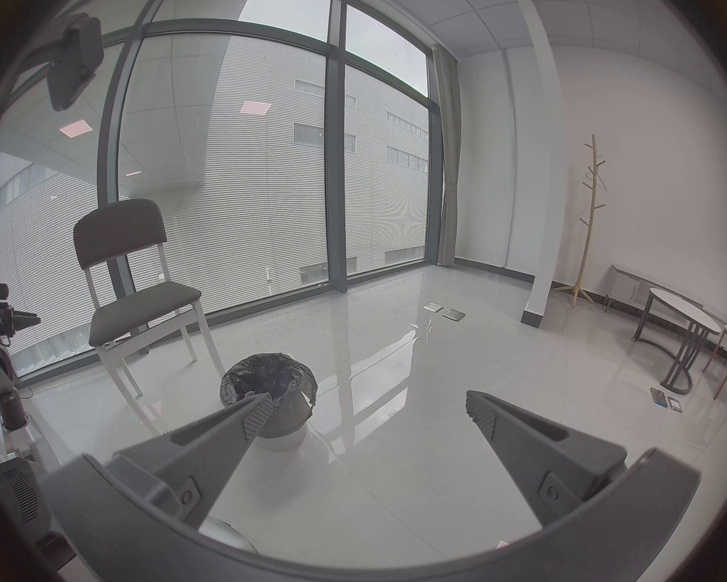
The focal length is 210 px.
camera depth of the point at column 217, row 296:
121 cm
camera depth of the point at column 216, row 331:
111 cm
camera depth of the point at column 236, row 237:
121 cm
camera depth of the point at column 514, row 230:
203 cm
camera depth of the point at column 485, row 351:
95 cm
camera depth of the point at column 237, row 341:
104 cm
